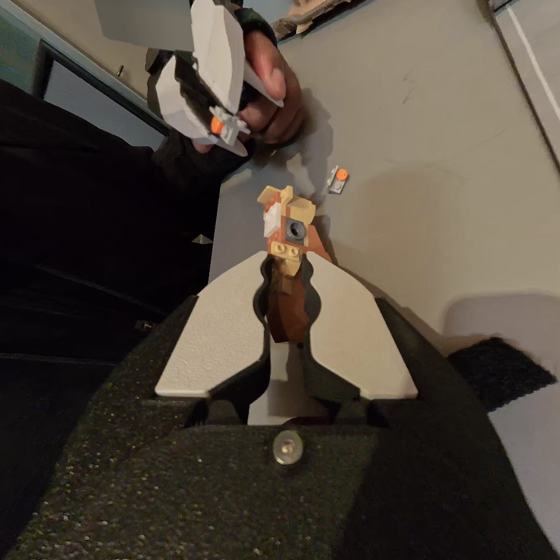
The matching spare at <338, 180> closer than 260 millimeters to the lens? yes
The brown-and-tan model at <287, 232> closer than 60 millimeters to the lens? no
The bench at <409, 135> closer than 76 millimeters to the lens? no
The point at <20, 252> closer than 340 millimeters to the lens? yes
The point at <328, 384> closer than 50 millimeters to the lens? no
The point at <392, 25> closer than 300 millimeters to the lens? yes
the depth at the point at <400, 17>, in millimetres? A rough figure will do. approx. 193 millimeters
